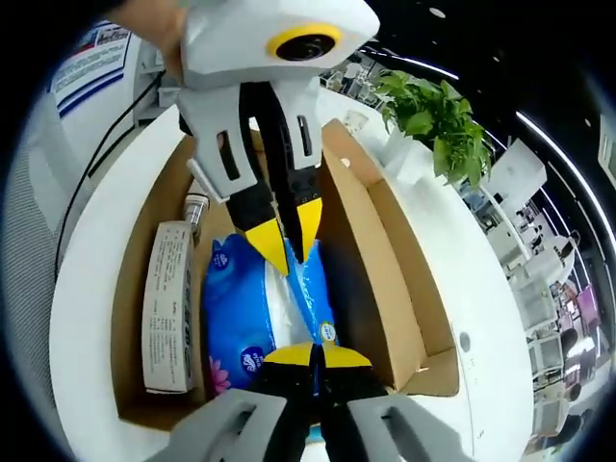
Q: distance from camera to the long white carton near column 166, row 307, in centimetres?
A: Depth: 9.3 centimetres.
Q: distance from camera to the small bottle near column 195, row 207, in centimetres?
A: Depth: 18.2 centimetres.
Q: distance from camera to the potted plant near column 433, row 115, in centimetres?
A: Depth: 33.2 centimetres.
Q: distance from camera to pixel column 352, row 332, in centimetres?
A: Depth: 13.4 centimetres.
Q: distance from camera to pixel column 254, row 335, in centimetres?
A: Depth: 11.5 centimetres.
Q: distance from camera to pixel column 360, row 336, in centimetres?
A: Depth: 12.8 centimetres.
